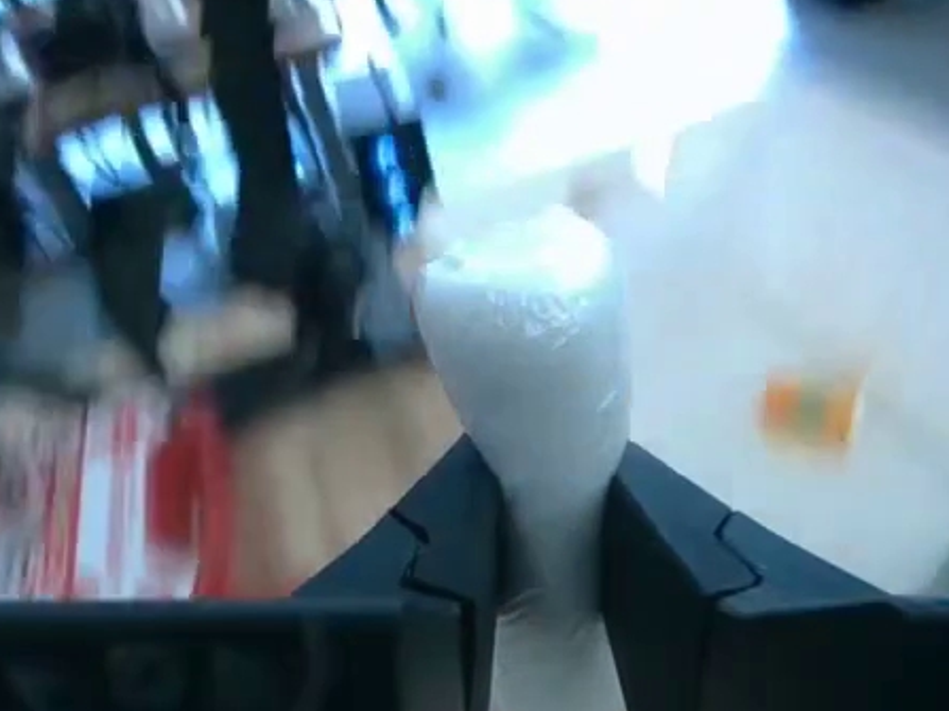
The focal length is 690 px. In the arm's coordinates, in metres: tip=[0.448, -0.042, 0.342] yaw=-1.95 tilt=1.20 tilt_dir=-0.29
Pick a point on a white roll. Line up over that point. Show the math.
White roll: pixel (523, 370)
Spot straight below the gripper: (558, 467)
Gap right in the image ≈ 0.000 m
Gap up in the image ≈ -0.013 m, ignoring height (the point only appears above the landing spot because of the viewpoint)
Image right, in the arm's axes = (cos(yaw), sin(yaw)) = (cos(-1.95), sin(-1.95)) = (-0.370, -0.929)
Image up, in the arm's axes = (-sin(yaw), cos(yaw)) = (0.929, -0.370)
Move = gap right × image right + gap up × image up = 0.000 × (-0.370, -0.929) + (-0.013) × (0.929, -0.370) = (-0.012, 0.005) m
New position = tip + move = (0.448, -0.042) + (-0.012, 0.005) = (0.436, -0.037) m
Length of the move = √((-0.012)² + 0.005²) = 0.013 m
Lined up before the move (within 0.02 m)? 0.013 < 0.02, so yes
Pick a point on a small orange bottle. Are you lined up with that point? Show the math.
Small orange bottle: pixel (809, 408)
Spot straight below the gripper: (558, 467)
Gap right in the image ≈ 0.153 m
Gap up in the image ≈ 0.271 m
Image right, in the arm's axes = (cos(yaw), sin(yaw)) = (cos(-1.95), sin(-1.95)) = (-0.370, -0.929)
Image up, in the arm's axes = (-sin(yaw), cos(yaw)) = (0.929, -0.370)
Move = gap right × image right + gap up × image up = 0.153 × (-0.370, -0.929) + 0.271 × (0.929, -0.370) = (0.195, -0.242) m
New position = tip + move = (0.448, -0.042) + (0.195, -0.242) = (0.643, -0.284) m
Length of the move = √(0.195² + (-0.242)²) = 0.311 m
Lined up (within 0.02 m)? 0.311 ≥ 0.02, so no
